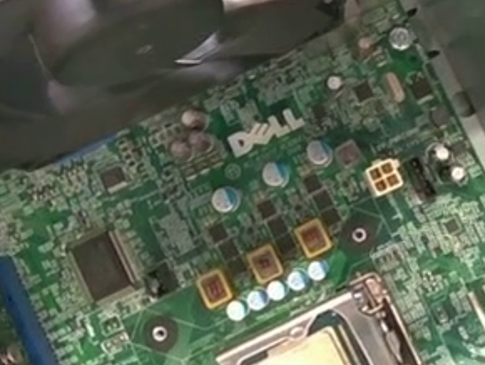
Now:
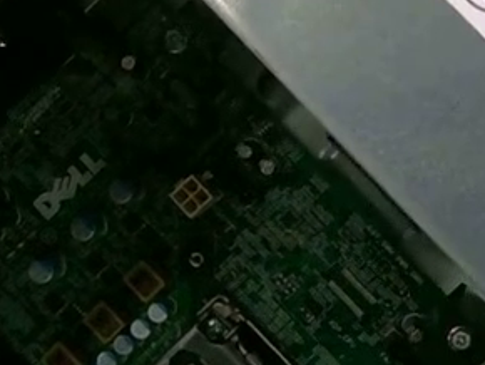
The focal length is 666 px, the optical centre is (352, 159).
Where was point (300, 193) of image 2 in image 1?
[468, 206]
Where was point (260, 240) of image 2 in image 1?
[420, 235]
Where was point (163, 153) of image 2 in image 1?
[359, 131]
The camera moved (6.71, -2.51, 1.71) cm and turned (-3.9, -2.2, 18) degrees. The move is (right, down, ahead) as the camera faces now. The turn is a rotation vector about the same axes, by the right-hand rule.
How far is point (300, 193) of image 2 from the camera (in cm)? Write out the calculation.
Same point in image 1: (468, 206)
Lens distortion: small
Without the rotation = (468, 206) rotated by (3.9, 2.2, -18) degrees = (496, 119)
Shift in x = 496 − 300 = 196 px
Pixels from centre = 496 − 352 = 144 px
Depth = (focal length × move right − pixels from centre × move ahead) / shift = (666 × 6.71 − 144 × 1.71) / 196 = (4468.86 − 246.24) / 196 = 4222.62 / 196 = 21.5 cm
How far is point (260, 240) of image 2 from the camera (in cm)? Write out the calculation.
Same point in image 1: (420, 235)
Lens distortion: small
Without the rotation = (420, 235) rotated by (3.9, 2.2, -18) degrees = (458, 162)
Shift in x = 458 − 260 = 198 px
Pixels from centre = 458 − 352 = 106 px
Depth = (focal length × move right − pixels from centre × move ahead) / shift = (666 × 6.71 − 106 × 1.71) / 198 = (4468.86 − 181.26) / 198 = 4287.6 / 198 = 21.7 cm
